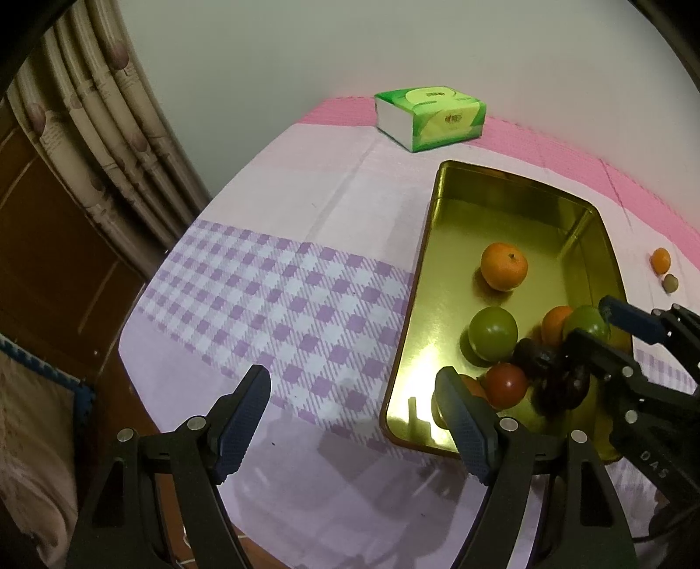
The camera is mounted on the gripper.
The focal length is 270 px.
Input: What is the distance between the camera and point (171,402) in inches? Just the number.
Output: 7.2
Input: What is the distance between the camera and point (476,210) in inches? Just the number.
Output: 9.5
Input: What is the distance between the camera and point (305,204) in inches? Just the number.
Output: 10.8
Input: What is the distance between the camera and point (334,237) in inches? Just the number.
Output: 9.6
